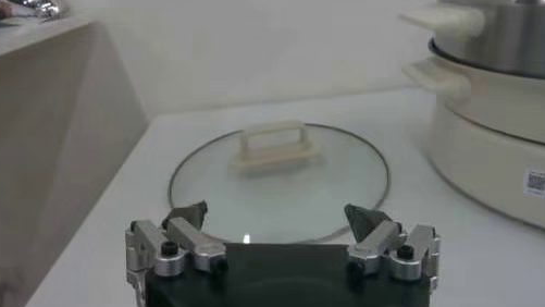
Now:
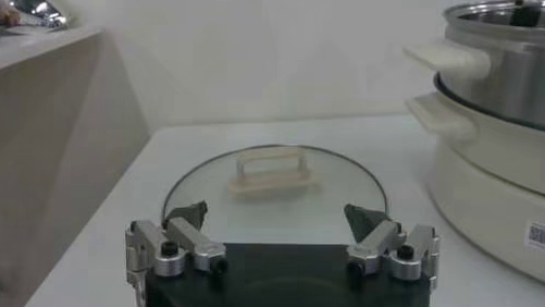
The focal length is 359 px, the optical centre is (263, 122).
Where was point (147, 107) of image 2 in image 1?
[144, 95]
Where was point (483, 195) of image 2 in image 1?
[482, 150]
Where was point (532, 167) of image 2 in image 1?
[528, 116]
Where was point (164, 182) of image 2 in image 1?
[167, 164]
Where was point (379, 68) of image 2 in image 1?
[372, 44]
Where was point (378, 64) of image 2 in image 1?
[370, 41]
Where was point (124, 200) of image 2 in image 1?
[129, 183]
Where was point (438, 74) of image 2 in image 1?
[433, 40]
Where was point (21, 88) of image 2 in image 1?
[15, 83]
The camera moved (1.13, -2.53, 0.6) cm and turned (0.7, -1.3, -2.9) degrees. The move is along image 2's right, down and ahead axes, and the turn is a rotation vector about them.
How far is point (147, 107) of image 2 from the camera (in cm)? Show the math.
In image 1: (144, 95)
Lens distortion: small
Without the rotation = (144, 95) rotated by (-0.7, 1.3, 2.9) degrees = (154, 94)
Shift in y = 94 − 107 = -13 px
Pixels from centre = 94 − 122 = -28 px
Depth = (focal length × move down − pixels from centre × move ahead) / shift = (359 × (-2.53) − (-28) × 0.6) / (-13) = (-908.27 − (-16.8)) / (-13) = -891.47 / (-13) = 68.6 cm
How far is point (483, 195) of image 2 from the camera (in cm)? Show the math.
In image 1: (482, 150)
Lens distortion: small
Without the rotation = (482, 150) rotated by (-0.7, 1.3, 2.9) degrees = (492, 166)
Shift in y = 166 − 195 = -29 px
Pixels from centre = 166 − 122 = 44 px
Depth = (focal length × move down − pixels from centre × move ahead) / shift = (359 × (-2.53) − 44 × 0.6) / (-29) = (-908.27 − 26.4) / (-29) = -934.67 / (-29) = 32.2 cm
